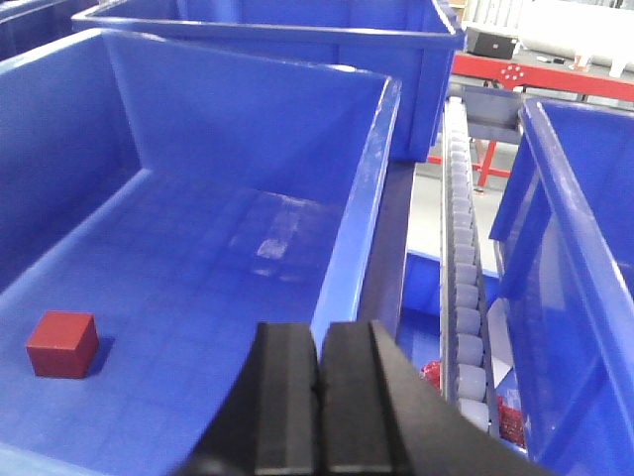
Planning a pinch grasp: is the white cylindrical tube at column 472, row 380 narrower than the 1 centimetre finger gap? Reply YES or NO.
NO.
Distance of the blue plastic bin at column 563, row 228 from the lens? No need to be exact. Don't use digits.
Thirty-two centimetres.
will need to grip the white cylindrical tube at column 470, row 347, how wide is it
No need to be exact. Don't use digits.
Two centimetres.
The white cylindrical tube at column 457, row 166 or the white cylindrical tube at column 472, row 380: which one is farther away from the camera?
The white cylindrical tube at column 457, row 166.
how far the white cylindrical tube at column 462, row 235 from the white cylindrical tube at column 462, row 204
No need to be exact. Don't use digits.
Seven centimetres.
